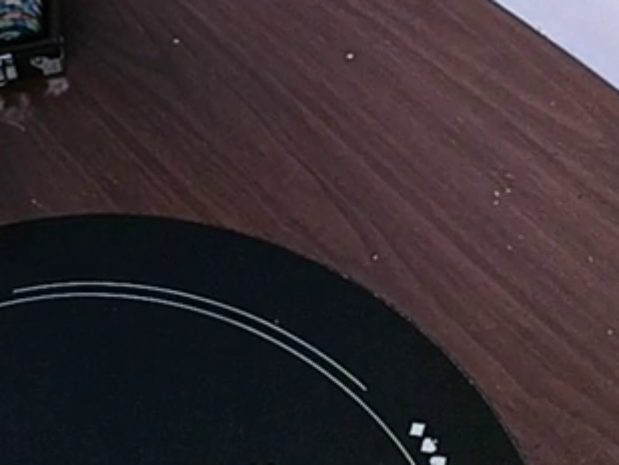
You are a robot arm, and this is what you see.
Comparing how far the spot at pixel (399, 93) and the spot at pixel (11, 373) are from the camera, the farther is the spot at pixel (399, 93).
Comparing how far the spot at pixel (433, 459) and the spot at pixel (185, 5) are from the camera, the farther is the spot at pixel (185, 5).
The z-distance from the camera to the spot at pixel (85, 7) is 0.47 m.
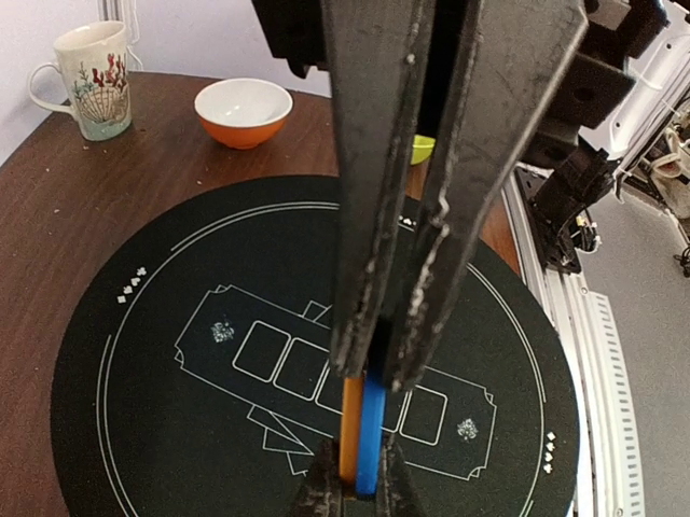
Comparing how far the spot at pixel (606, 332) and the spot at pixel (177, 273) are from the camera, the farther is the spot at pixel (606, 332).
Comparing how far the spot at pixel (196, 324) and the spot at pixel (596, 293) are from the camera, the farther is the spot at pixel (596, 293).
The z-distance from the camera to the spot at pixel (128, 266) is 0.29 m.
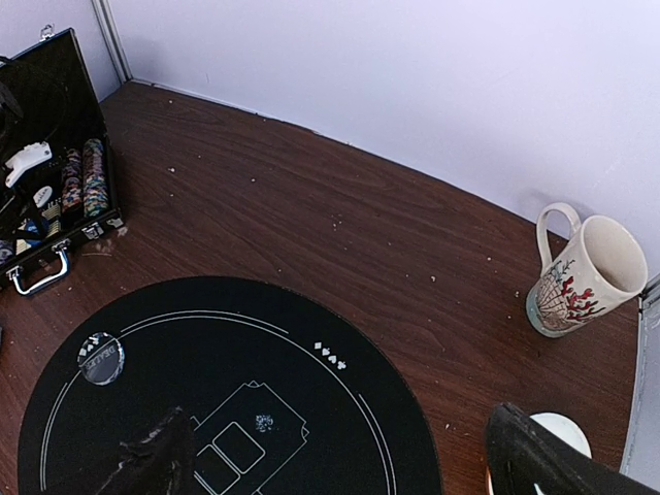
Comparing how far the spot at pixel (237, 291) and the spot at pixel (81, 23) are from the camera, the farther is the spot at pixel (81, 23).
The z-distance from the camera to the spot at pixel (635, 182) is 0.33 m.
